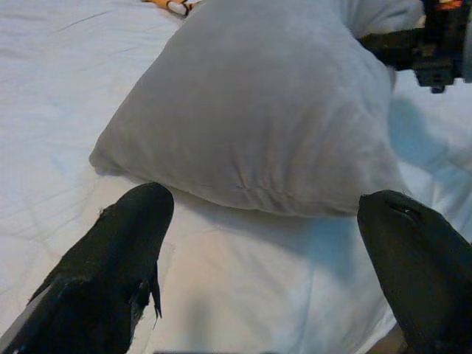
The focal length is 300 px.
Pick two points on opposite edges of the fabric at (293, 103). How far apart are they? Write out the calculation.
Actual size ≈ 18.2 cm
Edges: (130, 91), (388, 110)
Apparent size = √((388 - 130)² + (110 - 91)²) = 259 px
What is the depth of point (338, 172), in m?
0.173
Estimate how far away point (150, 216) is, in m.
0.083
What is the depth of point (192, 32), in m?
0.229
